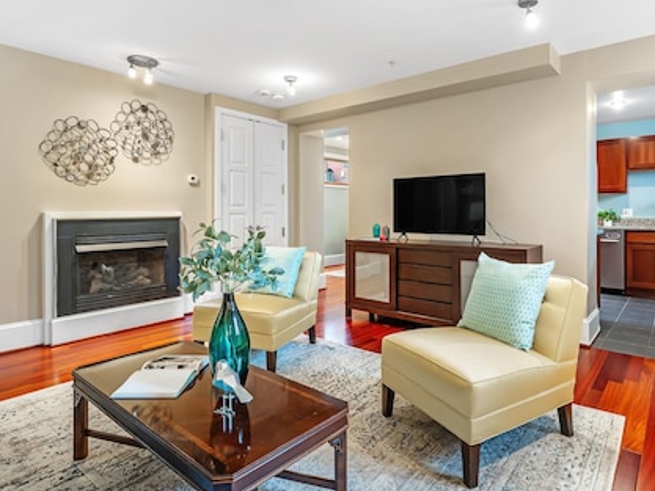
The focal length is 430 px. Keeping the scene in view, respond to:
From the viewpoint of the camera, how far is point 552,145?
3448 millimetres

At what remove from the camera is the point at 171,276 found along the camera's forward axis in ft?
14.6

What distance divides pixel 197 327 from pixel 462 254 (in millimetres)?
2140

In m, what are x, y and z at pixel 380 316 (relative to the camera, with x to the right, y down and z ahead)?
(0.55, 0.69, 4.25)

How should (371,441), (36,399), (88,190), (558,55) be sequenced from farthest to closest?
(88,190) > (558,55) > (36,399) > (371,441)

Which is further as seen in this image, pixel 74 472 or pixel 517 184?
pixel 517 184

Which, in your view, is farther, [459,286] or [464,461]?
[459,286]

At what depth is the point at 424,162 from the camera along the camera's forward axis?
4.29m

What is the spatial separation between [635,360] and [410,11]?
296 cm

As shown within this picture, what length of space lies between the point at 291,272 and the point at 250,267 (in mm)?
1638

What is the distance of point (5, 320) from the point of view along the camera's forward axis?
11.7ft

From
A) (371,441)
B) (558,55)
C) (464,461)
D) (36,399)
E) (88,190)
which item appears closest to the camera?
(464,461)

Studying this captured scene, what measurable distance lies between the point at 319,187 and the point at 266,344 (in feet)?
11.6

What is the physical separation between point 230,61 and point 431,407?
320cm

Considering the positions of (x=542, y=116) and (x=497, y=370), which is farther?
(x=542, y=116)

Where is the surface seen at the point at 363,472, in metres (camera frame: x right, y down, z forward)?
(0.16, 0.95, 1.83)

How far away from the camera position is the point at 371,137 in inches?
186

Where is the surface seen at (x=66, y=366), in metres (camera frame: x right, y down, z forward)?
(-1.85, 0.85, 3.24)

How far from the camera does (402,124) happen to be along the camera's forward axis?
4442mm

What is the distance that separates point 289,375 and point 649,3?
333 centimetres

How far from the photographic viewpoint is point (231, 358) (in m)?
1.73

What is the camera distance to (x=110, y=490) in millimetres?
1775

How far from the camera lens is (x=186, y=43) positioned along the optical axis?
10.8 feet
